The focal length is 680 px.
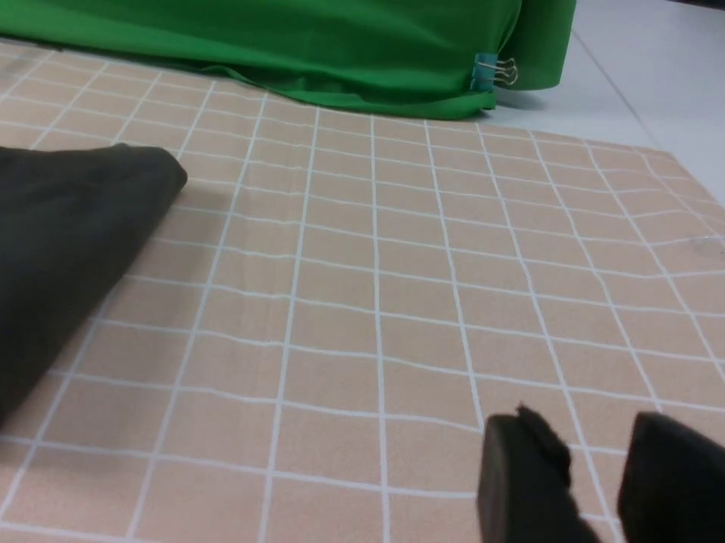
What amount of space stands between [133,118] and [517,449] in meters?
0.493

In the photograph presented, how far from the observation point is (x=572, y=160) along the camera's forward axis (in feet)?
1.963

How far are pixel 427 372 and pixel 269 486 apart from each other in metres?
0.109

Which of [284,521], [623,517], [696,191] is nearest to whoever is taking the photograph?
[623,517]

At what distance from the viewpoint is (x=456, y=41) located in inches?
24.44

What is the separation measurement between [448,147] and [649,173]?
0.564 feet

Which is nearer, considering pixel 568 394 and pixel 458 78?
pixel 568 394

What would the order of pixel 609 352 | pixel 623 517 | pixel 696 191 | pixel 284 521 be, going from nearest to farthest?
pixel 623 517 < pixel 284 521 < pixel 609 352 < pixel 696 191

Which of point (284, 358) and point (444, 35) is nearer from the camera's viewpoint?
point (284, 358)

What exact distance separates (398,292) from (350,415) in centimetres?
10.3

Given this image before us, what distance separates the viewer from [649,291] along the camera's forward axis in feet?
1.456

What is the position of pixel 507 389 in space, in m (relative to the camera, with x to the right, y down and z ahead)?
(0.073, 0.060, 0.354)

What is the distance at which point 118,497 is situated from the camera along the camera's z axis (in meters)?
0.263

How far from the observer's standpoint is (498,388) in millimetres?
352

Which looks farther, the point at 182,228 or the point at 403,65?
the point at 403,65

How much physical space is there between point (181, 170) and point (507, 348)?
23.3 centimetres

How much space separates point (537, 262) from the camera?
1.473 ft

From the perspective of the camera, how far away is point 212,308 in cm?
36.3

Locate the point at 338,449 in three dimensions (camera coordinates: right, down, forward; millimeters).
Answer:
(-11, 79, 303)

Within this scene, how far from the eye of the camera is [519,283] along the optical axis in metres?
0.429

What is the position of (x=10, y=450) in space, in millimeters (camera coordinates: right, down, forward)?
(-143, 73, 270)

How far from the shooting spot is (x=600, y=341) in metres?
0.397

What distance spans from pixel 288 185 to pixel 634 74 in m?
0.532
